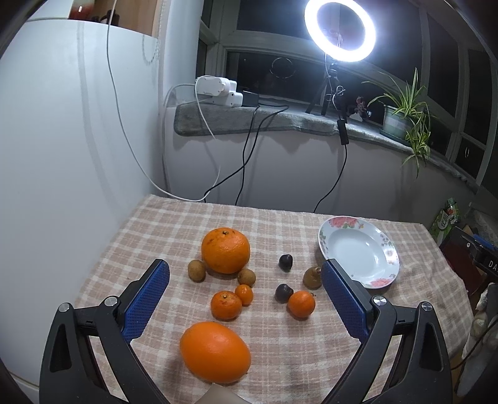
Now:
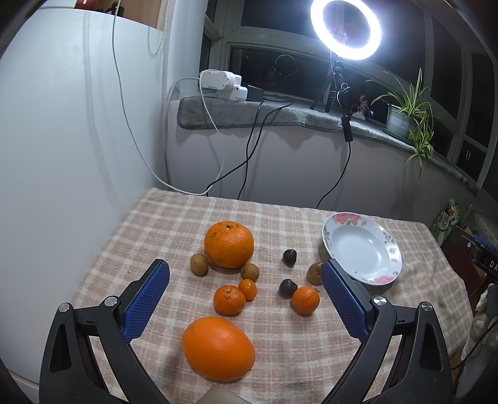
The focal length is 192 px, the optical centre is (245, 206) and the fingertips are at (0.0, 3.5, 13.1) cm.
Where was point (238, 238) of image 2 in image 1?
[234, 244]
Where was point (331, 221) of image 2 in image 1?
[327, 225]
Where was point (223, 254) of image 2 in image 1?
[220, 259]
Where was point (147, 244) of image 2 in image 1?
[146, 250]
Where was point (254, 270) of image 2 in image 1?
[250, 276]
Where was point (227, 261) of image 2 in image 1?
[223, 266]
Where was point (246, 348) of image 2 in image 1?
[242, 352]
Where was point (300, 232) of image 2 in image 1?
[297, 236]
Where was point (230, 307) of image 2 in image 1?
[226, 312]
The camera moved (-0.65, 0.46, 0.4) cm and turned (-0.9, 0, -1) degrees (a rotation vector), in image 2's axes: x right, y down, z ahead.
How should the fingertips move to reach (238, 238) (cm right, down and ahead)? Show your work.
In image 1: (234, 244)
Lens distortion: small
With the camera's turn undone = (234, 244) rotated by (0.9, 0, 1) degrees = (233, 241)
Disparity in x = 233 - 238 = -5 px, too small to triangulate
Depth ≈ 26.0 cm
Right of the camera = (x - centre x) * depth / focal length = (238 - 245) * 26.0 / 192 = -0.9 cm
Down from the camera = (y - centre y) * depth / focal length = (238 - 206) * 26.0 / 192 = 4.3 cm
From the fingertips = (right, down, depth) - fingertips = (-0.9, 4.3, 26.0) - (0.0, 3.5, 13.1) = (-0.9, 0.8, 12.9) cm
Between the fingers? no
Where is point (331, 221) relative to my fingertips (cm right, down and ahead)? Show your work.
In image 1: (327, 225)
Lens distortion: small
With the camera's turn undone = (327, 225) rotated by (0.9, 0, 1) degrees = (327, 223)
Disparity in x = 327 - 331 = -4 px, too small to triangulate
Depth ≈ 34.1 cm
Right of the camera ≈ 16.4 cm
Down from the camera ≈ 2.9 cm
From the fingertips = (right, down, depth) - fingertips = (16.4, 2.9, 34.1) - (0.0, 3.5, 13.1) = (16.4, -0.6, 21.0) cm
Between the fingers? no
